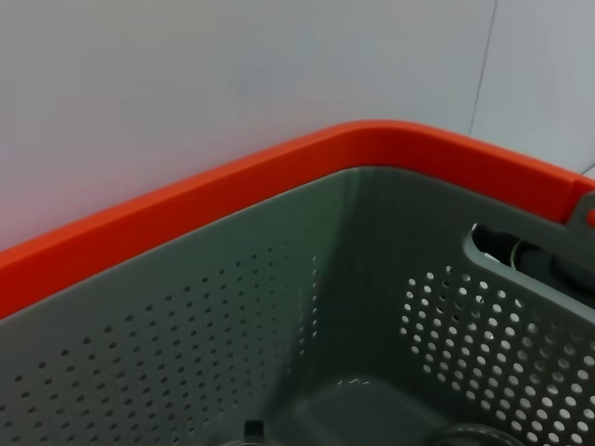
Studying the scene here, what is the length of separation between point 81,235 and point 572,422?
265 millimetres

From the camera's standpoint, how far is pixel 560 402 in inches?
11.97

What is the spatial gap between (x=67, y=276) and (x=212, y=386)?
0.409ft

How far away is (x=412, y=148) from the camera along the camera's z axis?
0.989ft

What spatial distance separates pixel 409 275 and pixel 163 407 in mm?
159

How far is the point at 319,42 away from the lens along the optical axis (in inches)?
11.22

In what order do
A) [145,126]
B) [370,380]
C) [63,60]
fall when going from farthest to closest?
[370,380]
[145,126]
[63,60]

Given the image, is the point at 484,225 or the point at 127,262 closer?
the point at 127,262

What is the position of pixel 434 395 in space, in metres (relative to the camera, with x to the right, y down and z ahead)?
(0.093, 0.110, 0.370)

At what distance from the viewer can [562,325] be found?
28.6cm

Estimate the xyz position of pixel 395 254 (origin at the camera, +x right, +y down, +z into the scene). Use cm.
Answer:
(6.2, 1.6, 33.6)

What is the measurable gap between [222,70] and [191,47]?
0.065 ft

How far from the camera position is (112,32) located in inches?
8.45

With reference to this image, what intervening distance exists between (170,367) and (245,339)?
0.05m

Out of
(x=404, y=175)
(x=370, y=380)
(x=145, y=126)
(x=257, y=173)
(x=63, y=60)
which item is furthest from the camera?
(x=370, y=380)

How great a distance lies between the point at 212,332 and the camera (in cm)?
30.2

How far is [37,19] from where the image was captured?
0.643 feet

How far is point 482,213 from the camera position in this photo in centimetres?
29.3

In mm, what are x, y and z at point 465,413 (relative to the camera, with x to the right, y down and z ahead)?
(109, 118, 358)

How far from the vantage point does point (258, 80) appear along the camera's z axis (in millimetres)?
270

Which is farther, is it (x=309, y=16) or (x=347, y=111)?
(x=347, y=111)

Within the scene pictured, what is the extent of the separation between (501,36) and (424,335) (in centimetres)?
21.5

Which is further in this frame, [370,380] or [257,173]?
[370,380]
